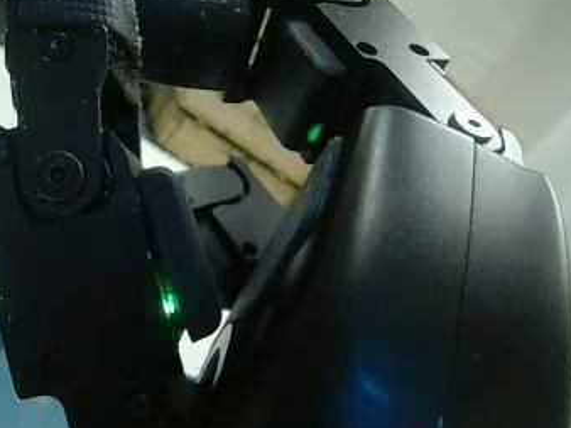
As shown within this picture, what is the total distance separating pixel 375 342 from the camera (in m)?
0.063

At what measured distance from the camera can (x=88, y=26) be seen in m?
0.070

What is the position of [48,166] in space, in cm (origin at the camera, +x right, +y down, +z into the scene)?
(-3.4, -0.7, 6.9)

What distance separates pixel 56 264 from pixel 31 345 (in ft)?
0.041

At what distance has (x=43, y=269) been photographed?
7.0cm

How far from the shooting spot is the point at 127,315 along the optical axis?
7.2cm

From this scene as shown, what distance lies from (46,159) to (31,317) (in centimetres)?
2.3

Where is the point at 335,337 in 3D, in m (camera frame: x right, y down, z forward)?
(0.006, 0.015, 0.063)

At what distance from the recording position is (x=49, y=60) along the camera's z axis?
6.9cm

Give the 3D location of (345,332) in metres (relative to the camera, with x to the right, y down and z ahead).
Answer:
(0.007, 0.014, 0.063)

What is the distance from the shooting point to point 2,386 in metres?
0.201

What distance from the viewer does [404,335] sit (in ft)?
0.212

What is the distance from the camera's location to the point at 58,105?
0.227ft

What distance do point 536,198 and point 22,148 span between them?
0.254 ft

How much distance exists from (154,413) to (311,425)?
0.026 meters

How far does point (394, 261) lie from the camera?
69 mm
